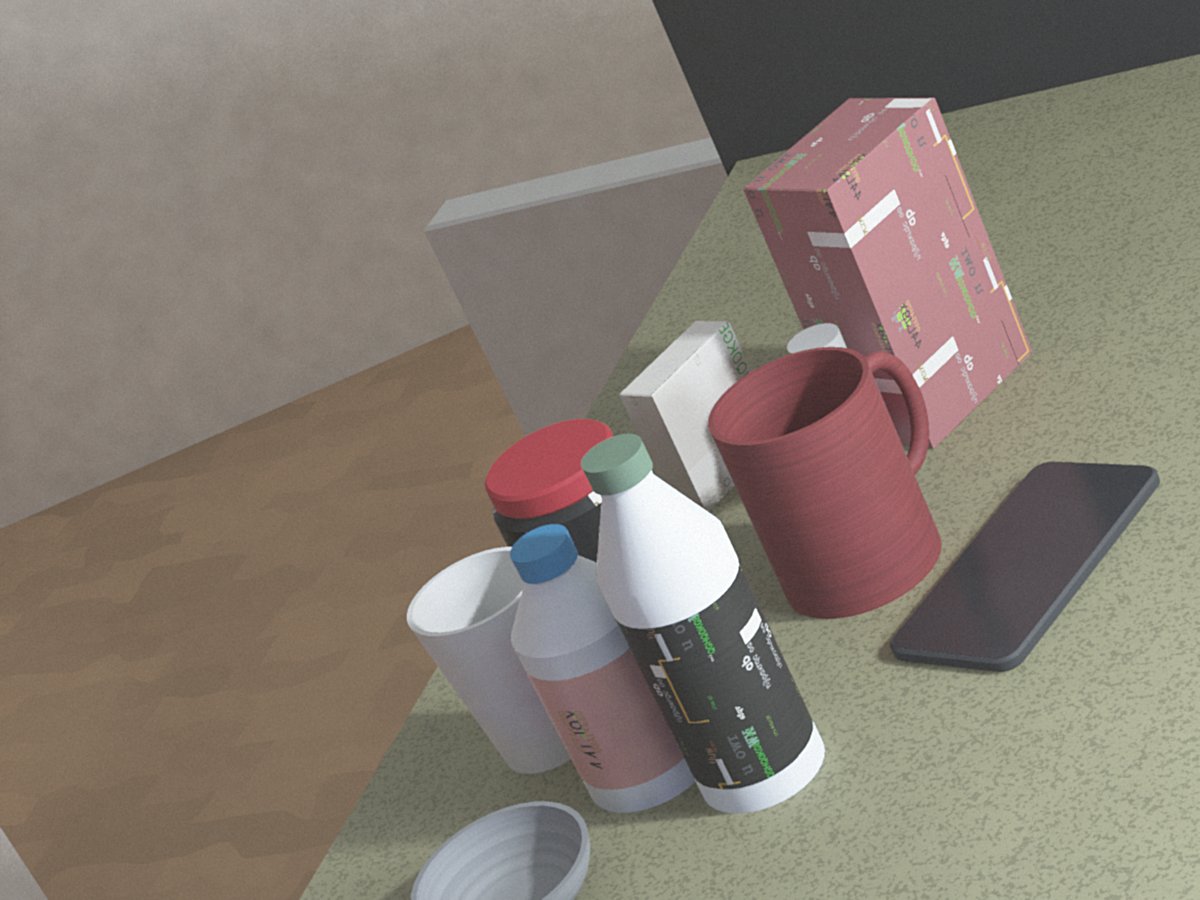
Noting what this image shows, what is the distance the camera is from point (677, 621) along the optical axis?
119.1 cm

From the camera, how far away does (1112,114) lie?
1733 mm

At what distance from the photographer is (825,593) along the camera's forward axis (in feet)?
4.419

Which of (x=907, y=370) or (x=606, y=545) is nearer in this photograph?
(x=606, y=545)

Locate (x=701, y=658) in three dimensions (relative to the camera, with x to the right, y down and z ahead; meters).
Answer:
(0.047, 0.096, 1.201)

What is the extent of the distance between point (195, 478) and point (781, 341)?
2.413m

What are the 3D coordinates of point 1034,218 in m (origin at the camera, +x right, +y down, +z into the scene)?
(0.274, -0.146, 1.651)

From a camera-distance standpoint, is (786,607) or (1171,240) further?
(1171,240)

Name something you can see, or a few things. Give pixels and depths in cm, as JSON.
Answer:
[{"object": "cup", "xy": [487, 656], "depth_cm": 130.1}]

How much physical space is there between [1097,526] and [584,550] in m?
0.269

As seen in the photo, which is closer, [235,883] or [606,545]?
[606,545]

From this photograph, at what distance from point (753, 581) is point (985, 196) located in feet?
1.341

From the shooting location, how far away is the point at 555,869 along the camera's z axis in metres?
1.260

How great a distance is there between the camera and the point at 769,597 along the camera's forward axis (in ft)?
4.588

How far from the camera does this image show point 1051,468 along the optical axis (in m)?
1.377

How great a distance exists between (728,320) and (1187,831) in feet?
2.196

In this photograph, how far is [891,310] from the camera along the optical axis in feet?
4.677

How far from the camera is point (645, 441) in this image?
1.495 metres
